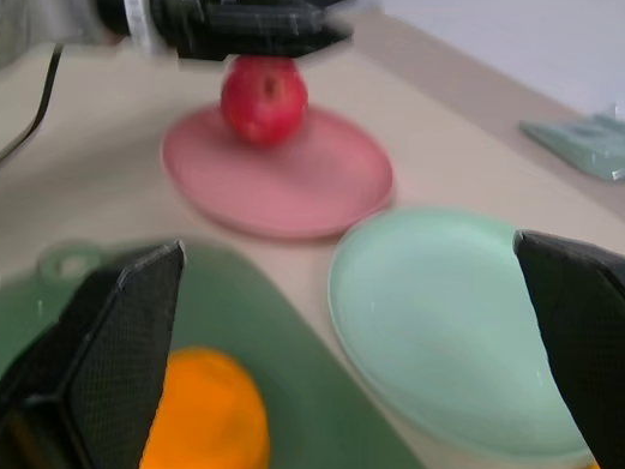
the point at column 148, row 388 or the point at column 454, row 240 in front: the point at column 148, row 388
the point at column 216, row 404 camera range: 196 mm
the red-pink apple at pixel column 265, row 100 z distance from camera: 377 mm
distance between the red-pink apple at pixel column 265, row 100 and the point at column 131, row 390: 333 mm
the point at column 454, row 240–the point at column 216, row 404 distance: 242 mm
